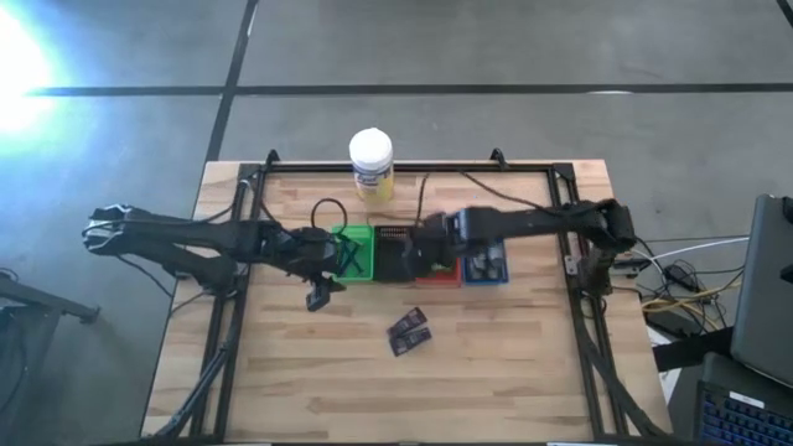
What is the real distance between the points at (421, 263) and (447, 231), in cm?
13.6
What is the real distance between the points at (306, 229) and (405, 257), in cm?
21.8
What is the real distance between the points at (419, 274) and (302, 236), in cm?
25.6
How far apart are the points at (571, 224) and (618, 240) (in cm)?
8.8
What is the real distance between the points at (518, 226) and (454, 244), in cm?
11.7
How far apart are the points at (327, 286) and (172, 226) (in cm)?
30.2
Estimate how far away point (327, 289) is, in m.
0.794
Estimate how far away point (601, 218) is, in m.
0.702
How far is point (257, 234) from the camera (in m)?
0.730
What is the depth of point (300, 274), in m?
0.809
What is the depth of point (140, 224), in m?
0.677
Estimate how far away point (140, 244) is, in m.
0.758
